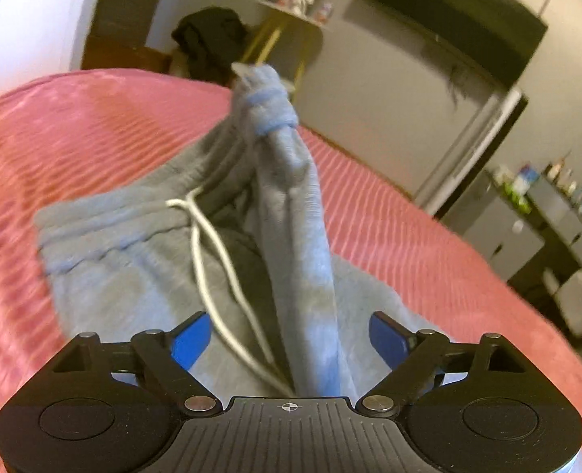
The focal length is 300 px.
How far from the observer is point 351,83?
1.62 m

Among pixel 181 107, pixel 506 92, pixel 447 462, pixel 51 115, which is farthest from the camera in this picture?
pixel 506 92

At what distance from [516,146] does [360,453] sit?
188.4cm

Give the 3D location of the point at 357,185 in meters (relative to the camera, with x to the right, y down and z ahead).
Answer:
(0.108, -0.084, 0.483)

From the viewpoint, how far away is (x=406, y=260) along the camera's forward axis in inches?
15.57

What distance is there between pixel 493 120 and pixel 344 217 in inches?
55.16

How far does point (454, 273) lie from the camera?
0.43 m

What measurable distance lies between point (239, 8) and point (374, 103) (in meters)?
1.11

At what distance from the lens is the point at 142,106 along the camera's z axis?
0.35 metres

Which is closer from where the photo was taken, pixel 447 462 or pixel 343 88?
pixel 447 462

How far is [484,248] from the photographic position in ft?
4.36

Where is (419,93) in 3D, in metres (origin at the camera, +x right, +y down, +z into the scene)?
(0.742, -0.836, 1.502)

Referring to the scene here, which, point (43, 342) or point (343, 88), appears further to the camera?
point (343, 88)

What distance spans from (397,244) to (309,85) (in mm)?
1615

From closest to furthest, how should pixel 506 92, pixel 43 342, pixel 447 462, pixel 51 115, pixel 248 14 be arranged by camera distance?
pixel 447 462
pixel 43 342
pixel 51 115
pixel 506 92
pixel 248 14

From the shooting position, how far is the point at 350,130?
1770 mm

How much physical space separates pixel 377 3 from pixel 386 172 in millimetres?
1058

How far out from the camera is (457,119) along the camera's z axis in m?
1.48

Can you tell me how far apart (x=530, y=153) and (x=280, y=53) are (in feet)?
5.34

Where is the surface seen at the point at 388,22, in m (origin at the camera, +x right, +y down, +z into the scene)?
(0.556, -1.235, 1.348)

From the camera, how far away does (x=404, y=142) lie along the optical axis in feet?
5.51

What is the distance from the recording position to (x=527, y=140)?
126.6 cm

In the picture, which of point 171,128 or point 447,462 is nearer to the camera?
point 447,462
